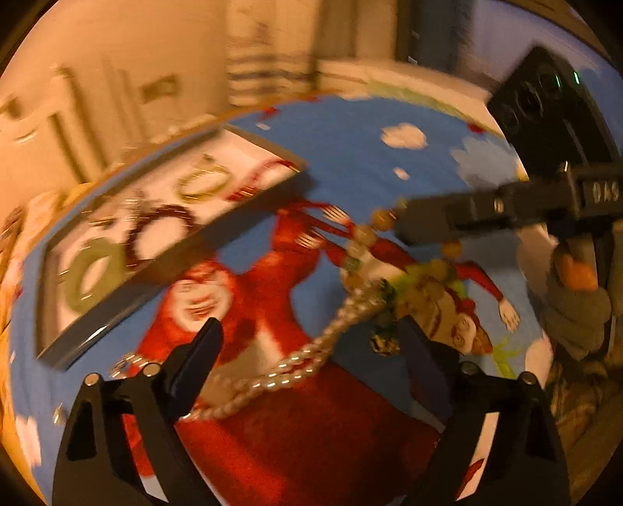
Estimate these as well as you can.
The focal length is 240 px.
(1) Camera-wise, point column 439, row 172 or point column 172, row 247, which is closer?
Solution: Point column 172, row 247, it seems.
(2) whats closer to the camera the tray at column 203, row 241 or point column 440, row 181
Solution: Pretty sure it's the tray at column 203, row 241.
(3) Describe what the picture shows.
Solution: A gripper's black jaws are in front of a table with a blue and red illustrated cloth, a string of pearl-like beads, and a shallow box of bracelets, while another black gripper device reaches in from the right.
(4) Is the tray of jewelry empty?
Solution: No, there are several bracelets and other pieces of jewelry in it.
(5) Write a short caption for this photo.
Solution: Grippers reach over a colorful tablecloth where a pearl necklace lies beside a tray of bangles.
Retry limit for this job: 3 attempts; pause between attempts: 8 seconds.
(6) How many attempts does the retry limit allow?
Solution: The retry limit allows 3 attempts.
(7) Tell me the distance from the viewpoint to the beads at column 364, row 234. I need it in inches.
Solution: Looks like 4.0 inches.
